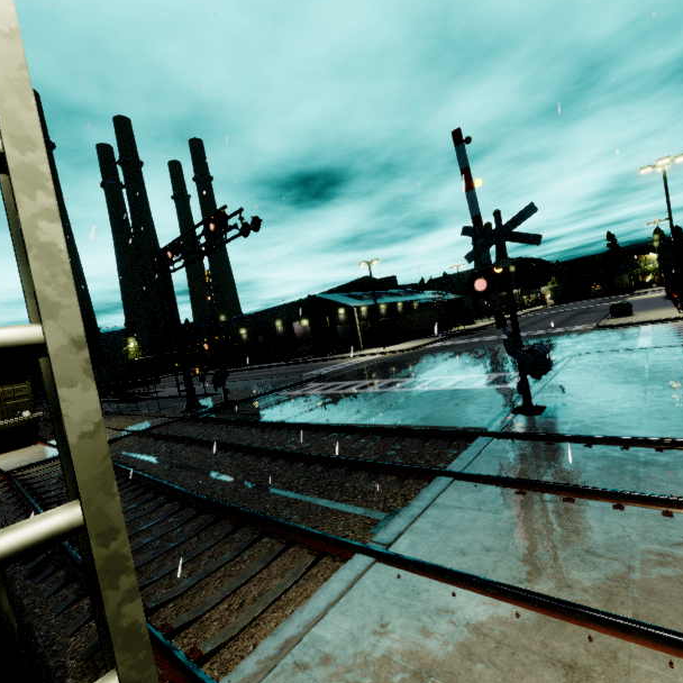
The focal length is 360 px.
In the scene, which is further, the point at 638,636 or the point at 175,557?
the point at 175,557

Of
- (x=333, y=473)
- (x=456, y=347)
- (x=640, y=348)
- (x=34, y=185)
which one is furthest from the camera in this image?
(x=456, y=347)

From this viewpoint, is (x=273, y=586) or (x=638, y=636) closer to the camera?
(x=638, y=636)

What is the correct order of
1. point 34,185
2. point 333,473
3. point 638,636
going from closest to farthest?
point 34,185, point 638,636, point 333,473

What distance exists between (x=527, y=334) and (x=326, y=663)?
32.1 metres

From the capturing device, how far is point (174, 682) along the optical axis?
3.38 m

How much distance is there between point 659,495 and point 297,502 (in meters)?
5.64

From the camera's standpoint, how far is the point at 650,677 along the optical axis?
8.39 feet

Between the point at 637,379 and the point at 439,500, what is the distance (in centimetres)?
849

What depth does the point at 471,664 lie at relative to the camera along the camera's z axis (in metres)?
2.92

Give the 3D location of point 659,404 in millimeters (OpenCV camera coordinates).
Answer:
(7132, 1426, 7869)

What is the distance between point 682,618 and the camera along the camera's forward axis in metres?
2.95

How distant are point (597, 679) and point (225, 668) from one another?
3244 millimetres

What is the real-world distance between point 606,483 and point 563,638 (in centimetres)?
301

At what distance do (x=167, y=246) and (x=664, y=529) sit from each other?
19.5m

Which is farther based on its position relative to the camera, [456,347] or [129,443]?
[456,347]

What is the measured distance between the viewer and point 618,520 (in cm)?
432

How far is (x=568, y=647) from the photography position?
9.51 feet

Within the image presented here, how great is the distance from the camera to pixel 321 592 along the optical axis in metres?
4.05

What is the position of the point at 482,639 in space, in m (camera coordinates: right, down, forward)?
(1.25, 2.63, 3.12)

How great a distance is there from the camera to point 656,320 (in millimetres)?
22580

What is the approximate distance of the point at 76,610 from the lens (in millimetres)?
4846

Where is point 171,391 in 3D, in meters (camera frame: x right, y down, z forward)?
(-16.69, 4.97, 35.75)
